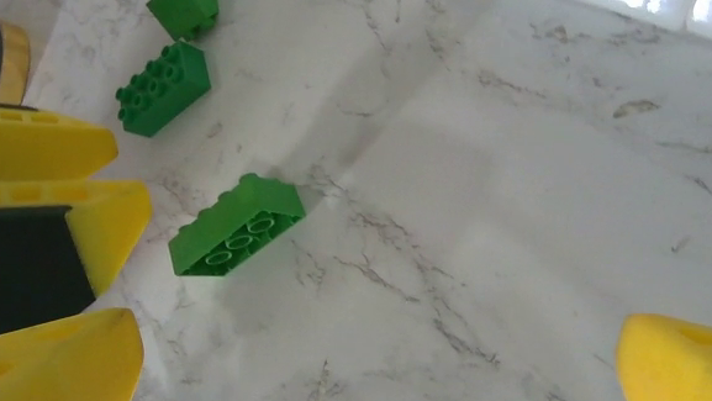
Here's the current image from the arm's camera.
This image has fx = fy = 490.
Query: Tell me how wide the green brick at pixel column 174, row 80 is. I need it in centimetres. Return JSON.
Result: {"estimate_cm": 3.4}
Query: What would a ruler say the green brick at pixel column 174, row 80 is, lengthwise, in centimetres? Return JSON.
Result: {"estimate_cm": 6.5}
